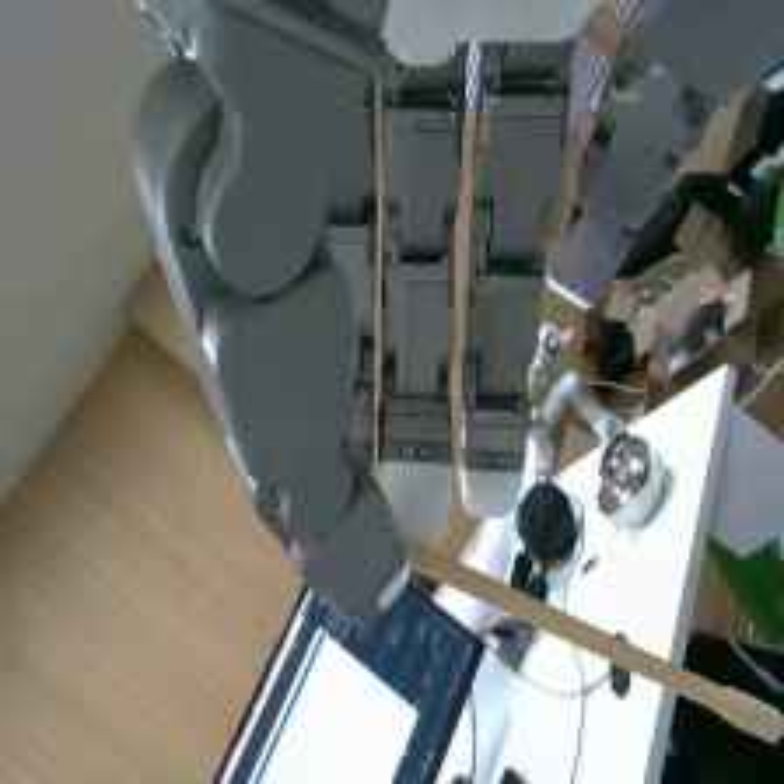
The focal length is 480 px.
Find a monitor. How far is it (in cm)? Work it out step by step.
Position in the image: (341, 701)
Opposite edges: (272, 664), (447, 745)
Size in pixels = sqrt((447 - 272)**2 + (745 - 664)**2) = 193 px
True size ~ 32.2 cm
Depth = focal length * true size / size in pixels = 480 * 32.2 / 193 = 80.1 cm
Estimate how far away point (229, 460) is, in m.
2.568
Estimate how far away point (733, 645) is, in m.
0.776
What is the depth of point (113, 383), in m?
2.547
